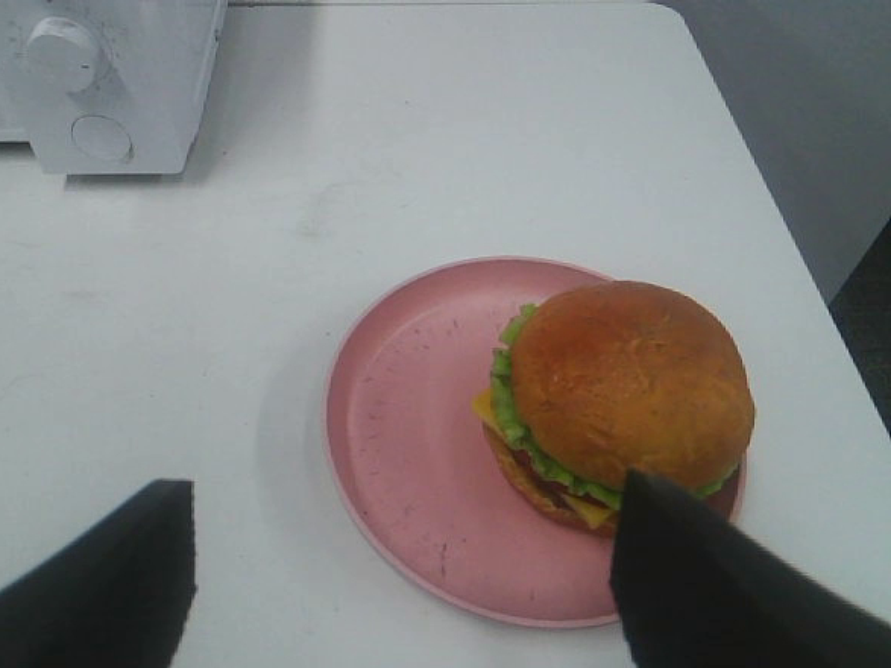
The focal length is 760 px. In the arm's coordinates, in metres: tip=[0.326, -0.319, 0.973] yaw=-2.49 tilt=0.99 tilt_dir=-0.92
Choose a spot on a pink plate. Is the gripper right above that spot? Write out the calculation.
Pink plate: pixel (407, 441)
Going straight down, the gripper lands: below the picture
Error right in the picture ~ 0.008 m
Error up in the picture ~ 0.140 m
Picture right, in the arm's axes = (cos(yaw), sin(yaw)) = (cos(-2.49), sin(-2.49)) = (-0.795, -0.606)
Picture up, in the arm's axes = (-sin(yaw), cos(yaw)) = (0.606, -0.795)
Move = error right * picture right + error up * picture up = 0.008 * (-0.795, -0.606) + 0.140 * (0.606, -0.795) = (0.078, -0.116) m
Goal = tip + move = (0.326, -0.319) + (0.078, -0.116) = (0.404, -0.435) m
Length of the move = sqrt(0.078**2 + (-0.116)**2) = 0.140 m
Lined up (within 0.02 m)? 0.140 >= 0.02, so no
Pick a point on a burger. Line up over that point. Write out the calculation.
Burger: pixel (621, 397)
Going straight down, the gripper lands: below the picture
Error right in the picture ~ 0.092 m
Error up in the picture ~ 0.114 m
Picture right, in the arm's axes = (cos(yaw), sin(yaw)) = (cos(-2.49), sin(-2.49)) = (-0.795, -0.606)
Picture up, in the arm's axes = (-sin(yaw), cos(yaw)) = (0.606, -0.795)
Move = error right * picture right + error up * picture up = 0.092 * (-0.795, -0.606) + 0.114 * (0.606, -0.795) = (-0.004, -0.146) m
Goal = tip + move = (0.326, -0.319) + (-0.004, -0.146) = (0.322, -0.465) m
Length of the move = sqrt((-0.004)**2 + (-0.146)**2) = 0.146 m
Lined up before moving (within 0.02 m)? 0.146 >= 0.02, so no
